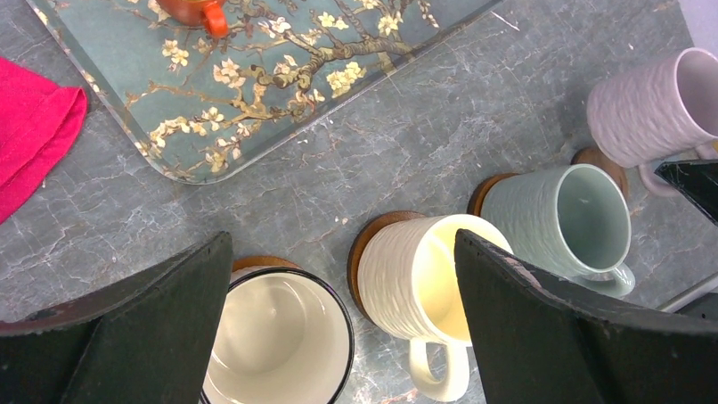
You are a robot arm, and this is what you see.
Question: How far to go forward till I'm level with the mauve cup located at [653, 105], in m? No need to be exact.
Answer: 0.20 meters more.

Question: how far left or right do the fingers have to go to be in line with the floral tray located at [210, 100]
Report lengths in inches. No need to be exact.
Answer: Around 4 inches left.

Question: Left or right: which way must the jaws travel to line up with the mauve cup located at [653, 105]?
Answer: My answer: right.

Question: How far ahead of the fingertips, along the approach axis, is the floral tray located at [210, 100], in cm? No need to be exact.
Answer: 18 centimeters along the approach axis.

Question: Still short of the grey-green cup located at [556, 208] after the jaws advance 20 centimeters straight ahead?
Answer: Nope.

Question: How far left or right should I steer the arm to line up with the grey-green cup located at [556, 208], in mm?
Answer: Something like 168 millimeters right.

